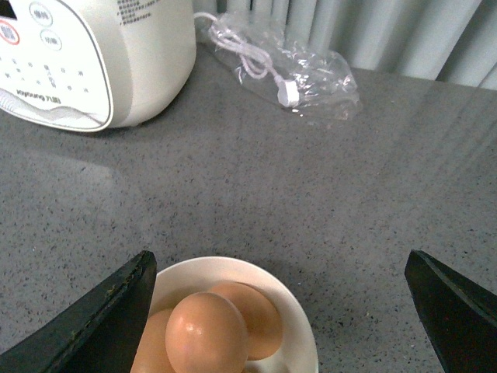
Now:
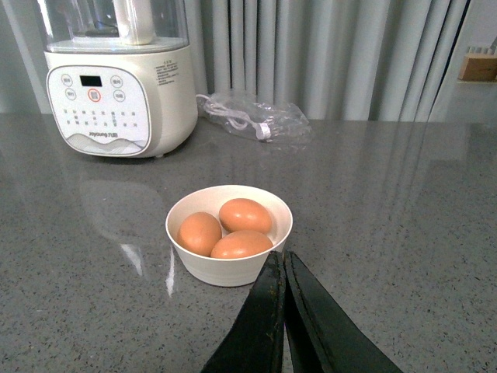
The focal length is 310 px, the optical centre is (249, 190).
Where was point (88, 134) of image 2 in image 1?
[14, 91]
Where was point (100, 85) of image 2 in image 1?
[14, 16]
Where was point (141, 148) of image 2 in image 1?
[100, 124]
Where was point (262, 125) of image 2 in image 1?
[288, 85]
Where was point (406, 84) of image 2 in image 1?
out of view
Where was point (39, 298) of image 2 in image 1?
out of view
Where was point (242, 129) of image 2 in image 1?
[260, 79]
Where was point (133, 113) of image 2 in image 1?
[79, 73]
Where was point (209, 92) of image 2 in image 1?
[218, 10]
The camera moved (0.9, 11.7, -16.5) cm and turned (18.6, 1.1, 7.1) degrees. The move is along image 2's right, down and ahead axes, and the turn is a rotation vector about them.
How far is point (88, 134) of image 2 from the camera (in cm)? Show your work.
Match in image 1: (14, 91)
Lens distortion: small
Without the rotation = (14, 91) rotated by (-18.6, -1.1, -7.1) degrees = (9, 223)
Parallax in y = 223 - 134 = 89 px
Pixels from centre = 223 - 190 = 33 px
Depth = (focal length * move down - pixels from centre * move ahead) / parallax = (310 * 11.7 - 33 * (-16.5)) / 89 = (3627 - (-544.5)) / 89 = 4171.5 / 89 = 46.9 cm
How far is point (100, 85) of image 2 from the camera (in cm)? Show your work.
Match in image 1: (14, 16)
Lens distortion: small
Without the rotation = (14, 16) rotated by (-18.6, -1.1, -7.1) degrees = (17, 156)
Parallax in x = 17 - 100 = -83 px
Pixels from centre = 17 - 249 = -232 px
Depth = (focal length * move right - pixels from centre * move ahead) / parallax = (310 * 0.9 - (-232) * (-16.5)) / (-83) = (279 - 3828) / (-83) = -3549 / (-83) = 42.8 cm
